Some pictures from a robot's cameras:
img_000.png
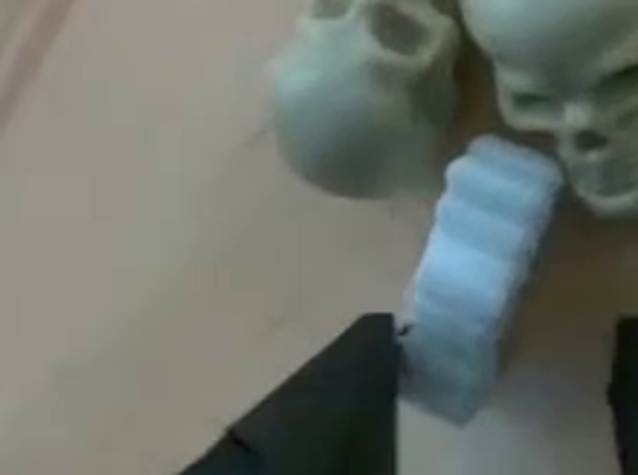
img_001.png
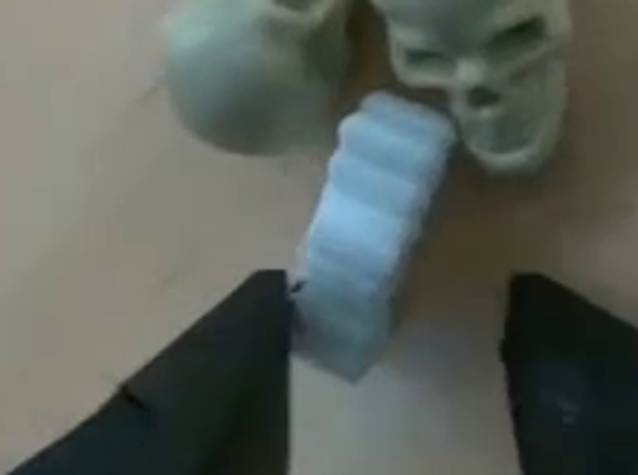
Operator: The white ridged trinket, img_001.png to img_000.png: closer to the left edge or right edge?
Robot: right edge
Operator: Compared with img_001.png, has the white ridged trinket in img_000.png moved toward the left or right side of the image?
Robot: right
